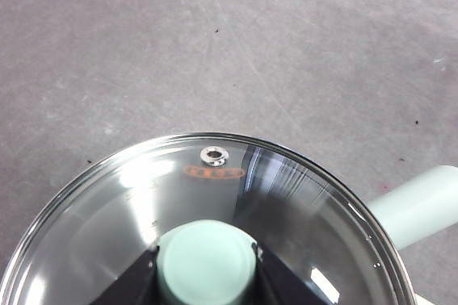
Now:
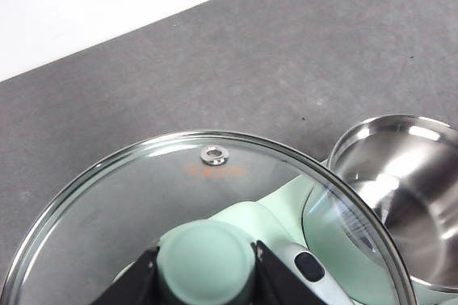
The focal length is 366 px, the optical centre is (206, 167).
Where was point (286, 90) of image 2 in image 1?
[58, 127]
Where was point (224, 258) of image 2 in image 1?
moved
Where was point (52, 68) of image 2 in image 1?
out of view
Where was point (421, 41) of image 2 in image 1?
[223, 7]
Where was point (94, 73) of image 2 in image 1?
out of view
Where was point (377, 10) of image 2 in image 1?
out of view
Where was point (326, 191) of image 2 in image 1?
moved
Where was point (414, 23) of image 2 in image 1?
out of view
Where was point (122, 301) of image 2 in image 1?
on the gripper
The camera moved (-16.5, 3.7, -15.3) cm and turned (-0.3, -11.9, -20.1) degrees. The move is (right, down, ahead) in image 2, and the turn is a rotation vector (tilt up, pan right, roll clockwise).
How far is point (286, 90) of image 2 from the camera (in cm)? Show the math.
Match in image 1: (58, 127)
Lens distortion: small
With the camera's turn undone = (58, 127) rotated by (0.3, 11.9, 20.1) degrees = (161, 94)
Shift in x = 161 − 286 = -125 px
Pixels from centre = 161 − 206 = -45 px
Depth = (focal length × move right − pixels from centre × move ahead) ÷ shift = (366 × (-16.5) − (-45) × (-15.3)) ÷ (-125) = (-6039 − 688.5) ÷ (-125) = -6727.5 ÷ (-125) = 53.8 cm
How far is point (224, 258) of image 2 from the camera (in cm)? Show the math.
Match in image 1: it moved, so can't triangulate
Depth ≈ 10.4 cm
